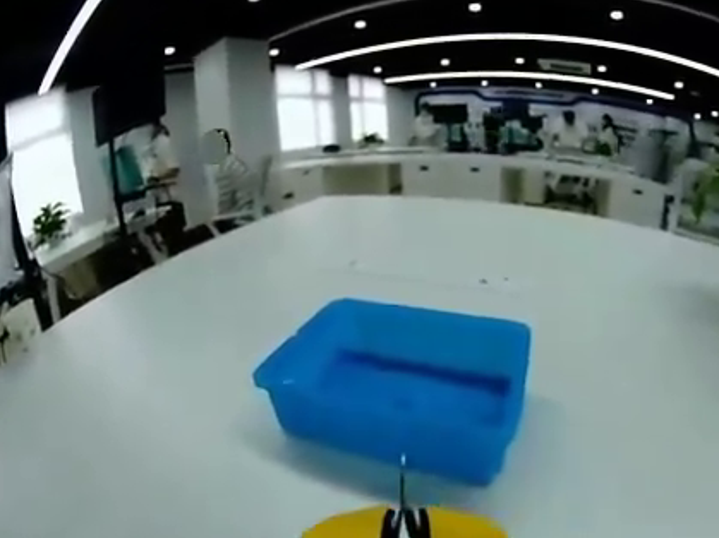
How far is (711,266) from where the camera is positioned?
46.8cm

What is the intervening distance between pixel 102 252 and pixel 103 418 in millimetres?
2446

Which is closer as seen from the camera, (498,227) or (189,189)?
(498,227)

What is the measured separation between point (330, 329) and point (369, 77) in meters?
6.52

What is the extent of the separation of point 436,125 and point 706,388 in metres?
5.73

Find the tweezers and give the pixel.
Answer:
[402,494]

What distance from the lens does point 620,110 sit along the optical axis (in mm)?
4101

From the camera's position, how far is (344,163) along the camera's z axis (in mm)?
3361

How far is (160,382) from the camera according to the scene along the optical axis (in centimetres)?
31.5

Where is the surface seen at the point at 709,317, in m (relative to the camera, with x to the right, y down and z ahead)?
(0.454, 0.038, 0.309)

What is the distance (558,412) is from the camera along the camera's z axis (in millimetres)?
223

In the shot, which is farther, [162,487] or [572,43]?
[572,43]

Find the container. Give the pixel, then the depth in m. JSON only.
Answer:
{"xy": [393, 384], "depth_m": 0.277}

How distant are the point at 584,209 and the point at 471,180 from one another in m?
2.27

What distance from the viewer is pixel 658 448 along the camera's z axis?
6.56 inches

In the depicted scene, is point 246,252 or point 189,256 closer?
point 246,252

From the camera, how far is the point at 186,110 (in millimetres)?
4319

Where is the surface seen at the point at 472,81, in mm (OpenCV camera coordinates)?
(1712, -3159, 5197)

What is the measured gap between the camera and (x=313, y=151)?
5694mm
